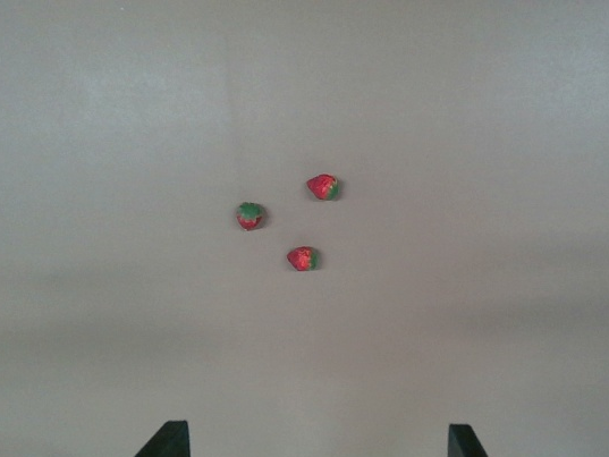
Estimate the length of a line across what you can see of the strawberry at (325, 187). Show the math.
Real size ≈ 3.8 cm
Endpoints: (307, 187), (338, 187)
Apparent size = 338 − 307 = 31 px
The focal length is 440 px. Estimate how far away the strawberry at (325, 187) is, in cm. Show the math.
Distance from the camera = focal length × real size / apparent size = 440 × 3.8 / 31 = 53.9 cm
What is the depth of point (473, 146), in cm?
53.7
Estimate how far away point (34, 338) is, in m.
0.62
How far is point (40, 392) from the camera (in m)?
0.64
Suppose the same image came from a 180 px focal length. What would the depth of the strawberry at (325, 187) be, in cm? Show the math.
Distance from the camera = focal length × real size / apparent size = 180 × 3.8 / 31 = 22.1 cm
